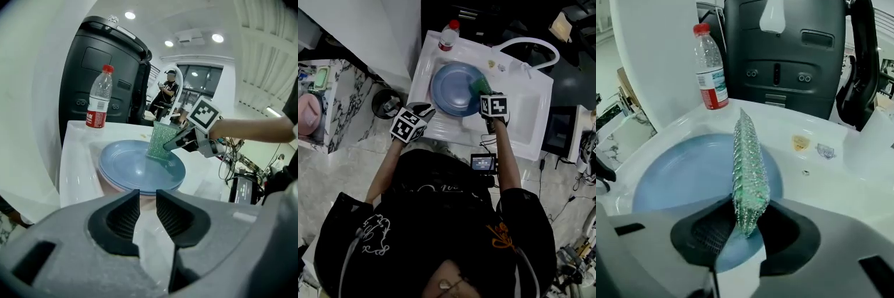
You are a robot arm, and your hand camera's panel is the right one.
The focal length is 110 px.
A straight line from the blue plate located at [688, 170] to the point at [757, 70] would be 472 mm long.
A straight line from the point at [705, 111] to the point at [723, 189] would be 237 mm long.
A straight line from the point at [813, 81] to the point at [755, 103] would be 300 mm long.
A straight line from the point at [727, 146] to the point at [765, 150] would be 83 mm long.
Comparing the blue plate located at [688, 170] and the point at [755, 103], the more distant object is the point at [755, 103].
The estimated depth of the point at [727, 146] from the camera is 228 mm.
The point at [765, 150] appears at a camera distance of 196 mm.
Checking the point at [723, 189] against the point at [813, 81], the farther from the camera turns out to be the point at [813, 81].
